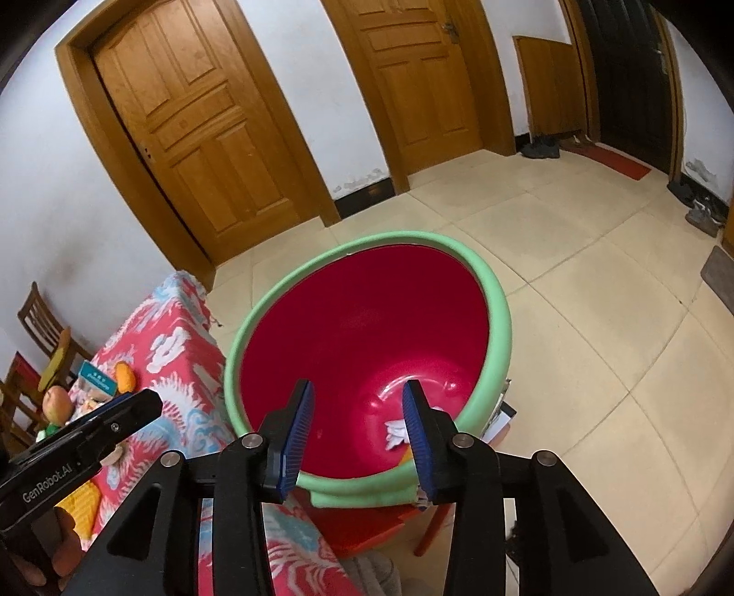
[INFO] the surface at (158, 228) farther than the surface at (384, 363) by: 80.0cm.
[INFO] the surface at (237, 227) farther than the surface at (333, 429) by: 123.0cm.
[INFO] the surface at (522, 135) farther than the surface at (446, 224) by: 25.2cm.
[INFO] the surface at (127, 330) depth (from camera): 36.1cm.
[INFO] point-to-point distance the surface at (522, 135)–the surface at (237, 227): 202.2cm.
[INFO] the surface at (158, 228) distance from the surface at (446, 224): 150.2cm.
